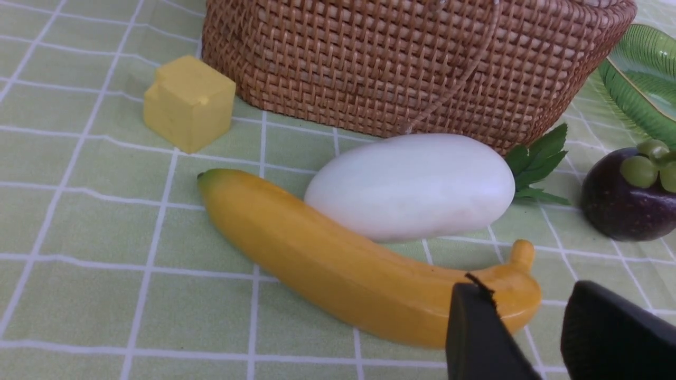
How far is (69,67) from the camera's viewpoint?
0.303 meters

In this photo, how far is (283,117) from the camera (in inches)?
13.01

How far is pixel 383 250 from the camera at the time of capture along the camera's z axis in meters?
0.230

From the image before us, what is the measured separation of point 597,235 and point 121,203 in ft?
1.007

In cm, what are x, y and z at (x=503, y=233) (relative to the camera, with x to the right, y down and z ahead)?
(10.6, 2.4, 31.2)

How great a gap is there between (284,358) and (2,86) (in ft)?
0.744

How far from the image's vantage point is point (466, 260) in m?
0.286

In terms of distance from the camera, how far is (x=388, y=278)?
0.697 feet

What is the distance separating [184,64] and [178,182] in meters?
0.069

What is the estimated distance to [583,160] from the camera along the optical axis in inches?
15.63

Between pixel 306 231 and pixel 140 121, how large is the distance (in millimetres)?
139

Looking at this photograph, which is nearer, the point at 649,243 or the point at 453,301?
the point at 453,301

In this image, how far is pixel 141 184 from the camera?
25.9cm

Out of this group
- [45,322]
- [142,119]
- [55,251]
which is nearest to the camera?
[45,322]

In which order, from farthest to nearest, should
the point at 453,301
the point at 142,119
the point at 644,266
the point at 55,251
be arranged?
the point at 644,266 → the point at 142,119 → the point at 55,251 → the point at 453,301

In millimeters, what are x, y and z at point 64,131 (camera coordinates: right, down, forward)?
(-155, -36, 268)

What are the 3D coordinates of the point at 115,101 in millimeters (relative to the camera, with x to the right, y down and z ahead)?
(-139, -58, 295)

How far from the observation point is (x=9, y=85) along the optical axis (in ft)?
0.914

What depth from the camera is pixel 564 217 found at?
34.0cm

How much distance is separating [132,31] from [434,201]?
9.99 inches

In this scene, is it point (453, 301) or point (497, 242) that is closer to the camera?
point (453, 301)

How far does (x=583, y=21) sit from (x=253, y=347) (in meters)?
0.254

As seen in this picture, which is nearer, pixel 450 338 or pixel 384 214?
pixel 450 338
